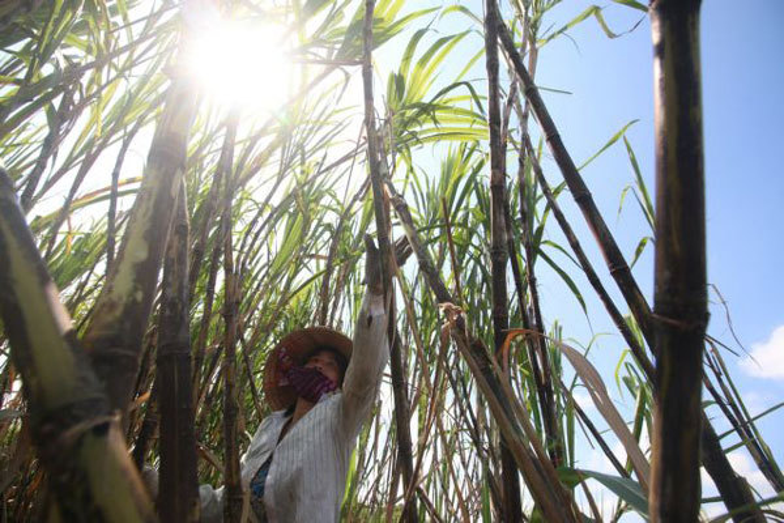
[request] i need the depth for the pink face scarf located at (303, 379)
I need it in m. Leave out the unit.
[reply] 2.57
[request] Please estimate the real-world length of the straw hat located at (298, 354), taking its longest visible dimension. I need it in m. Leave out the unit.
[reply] 0.34
